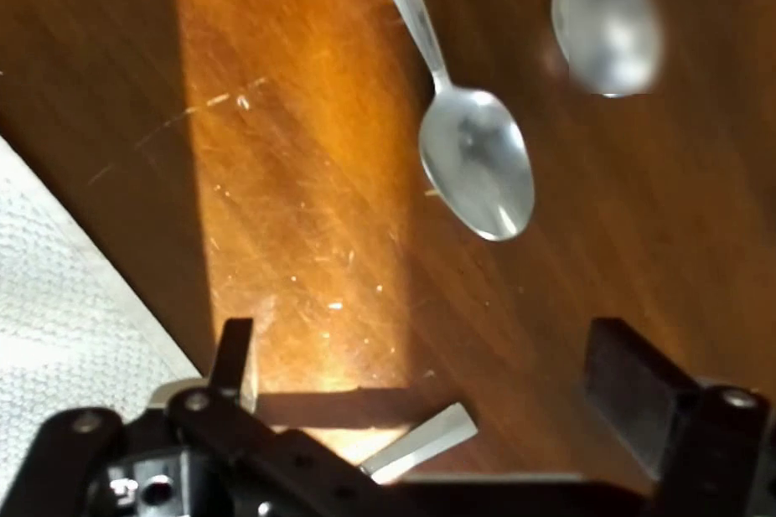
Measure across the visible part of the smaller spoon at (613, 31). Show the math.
Actual size ≈ 3.3 cm
Endpoints: (553, 31), (662, 31)
Size in the image = 662 - 553 = 109 px
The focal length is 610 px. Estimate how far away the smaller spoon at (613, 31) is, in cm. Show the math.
Distance from the camera = focal length * actual size / size in the image = 610 * 3.3 / 109 = 18.5 cm
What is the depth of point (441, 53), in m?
0.207
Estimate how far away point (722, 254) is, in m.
0.236
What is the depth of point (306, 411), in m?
0.261
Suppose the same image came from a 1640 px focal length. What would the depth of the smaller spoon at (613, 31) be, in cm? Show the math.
Distance from the camera = focal length * actual size / size in the image = 1640 * 3.3 / 109 = 49.7 cm
